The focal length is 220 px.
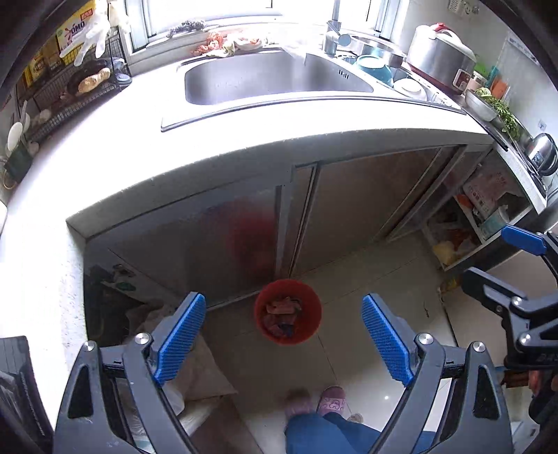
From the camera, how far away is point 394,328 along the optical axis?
0.077 m

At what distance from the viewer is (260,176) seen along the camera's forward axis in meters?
0.261

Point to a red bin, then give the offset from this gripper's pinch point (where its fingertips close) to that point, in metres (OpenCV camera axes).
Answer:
[288,313], offset (0.021, 0.231, 0.561)

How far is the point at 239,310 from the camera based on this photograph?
806 mm

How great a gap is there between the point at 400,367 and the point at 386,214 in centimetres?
65.6

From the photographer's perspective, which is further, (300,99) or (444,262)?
(444,262)

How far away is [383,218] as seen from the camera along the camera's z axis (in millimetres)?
663

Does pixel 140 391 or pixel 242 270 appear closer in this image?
pixel 140 391

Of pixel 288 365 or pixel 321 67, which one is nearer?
pixel 321 67

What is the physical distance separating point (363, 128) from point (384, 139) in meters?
0.061

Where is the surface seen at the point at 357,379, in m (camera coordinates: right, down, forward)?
(0.305, 0.581, 0.675)

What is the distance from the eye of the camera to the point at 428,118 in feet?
0.897

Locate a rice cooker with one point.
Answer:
[441, 52]

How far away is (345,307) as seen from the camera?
32.56 inches

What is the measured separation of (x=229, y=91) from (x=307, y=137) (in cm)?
46.4

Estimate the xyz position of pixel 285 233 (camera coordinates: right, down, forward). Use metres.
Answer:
(0.008, -0.002, 0.449)

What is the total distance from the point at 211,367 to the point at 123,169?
0.688 meters

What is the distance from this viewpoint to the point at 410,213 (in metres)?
0.694

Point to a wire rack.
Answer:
(70,94)

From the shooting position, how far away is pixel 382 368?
691 mm
